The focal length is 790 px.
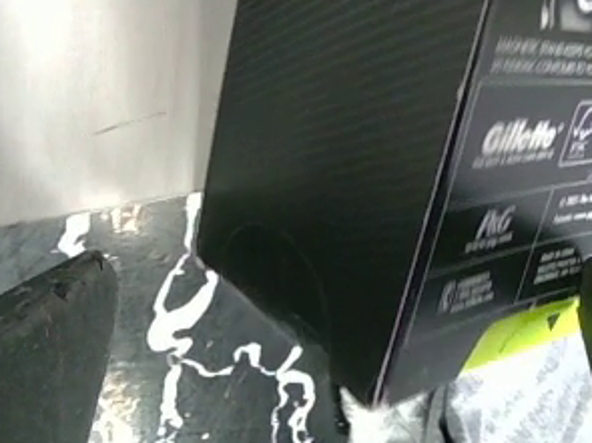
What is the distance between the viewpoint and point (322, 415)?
1.053 ft

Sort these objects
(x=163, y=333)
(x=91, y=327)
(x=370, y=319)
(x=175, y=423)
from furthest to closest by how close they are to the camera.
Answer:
(x=175, y=423)
(x=163, y=333)
(x=91, y=327)
(x=370, y=319)

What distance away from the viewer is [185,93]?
0.460ft

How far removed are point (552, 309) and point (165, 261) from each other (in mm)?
129

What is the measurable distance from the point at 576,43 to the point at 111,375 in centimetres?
17.9

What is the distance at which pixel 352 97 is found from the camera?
11.6 centimetres

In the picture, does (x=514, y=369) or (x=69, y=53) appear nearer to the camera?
(x=69, y=53)

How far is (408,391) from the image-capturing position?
122 millimetres

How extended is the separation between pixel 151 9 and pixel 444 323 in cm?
7.0

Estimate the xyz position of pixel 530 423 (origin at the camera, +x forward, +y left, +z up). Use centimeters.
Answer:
(38.1, -11.5, -9.9)

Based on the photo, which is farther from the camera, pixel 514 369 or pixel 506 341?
pixel 514 369

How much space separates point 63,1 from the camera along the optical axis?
0.397ft

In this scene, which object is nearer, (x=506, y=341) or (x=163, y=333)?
(x=506, y=341)

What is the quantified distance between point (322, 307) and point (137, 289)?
0.122 metres

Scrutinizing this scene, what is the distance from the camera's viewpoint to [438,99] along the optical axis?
0.342 feet

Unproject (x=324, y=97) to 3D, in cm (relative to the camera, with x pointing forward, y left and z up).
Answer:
(12.1, -0.4, 1.9)

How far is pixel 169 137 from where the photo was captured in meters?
0.142

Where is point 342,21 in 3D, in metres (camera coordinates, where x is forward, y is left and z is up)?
(0.116, -0.007, 0.030)

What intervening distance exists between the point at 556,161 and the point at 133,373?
16.7cm

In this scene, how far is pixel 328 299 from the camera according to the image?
125 mm

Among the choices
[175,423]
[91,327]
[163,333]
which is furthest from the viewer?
[175,423]

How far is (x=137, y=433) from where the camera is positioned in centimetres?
26.2

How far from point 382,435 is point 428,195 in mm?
253
